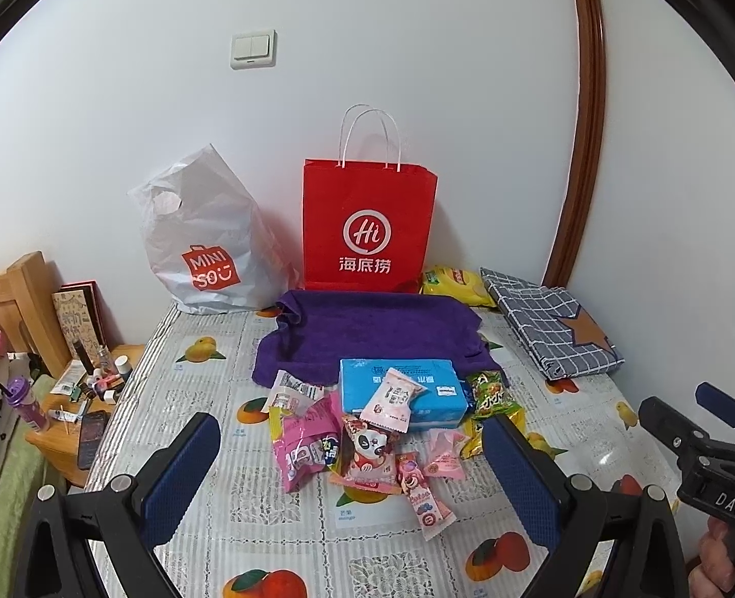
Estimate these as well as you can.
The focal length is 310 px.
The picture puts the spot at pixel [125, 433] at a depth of 30.5 cm.
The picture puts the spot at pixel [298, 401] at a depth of 38.4 cm.
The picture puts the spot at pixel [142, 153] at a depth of 49.8 cm.
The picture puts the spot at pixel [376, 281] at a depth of 61.1 cm.
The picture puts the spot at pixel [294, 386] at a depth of 40.7 cm.
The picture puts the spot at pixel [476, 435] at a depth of 36.3 cm.
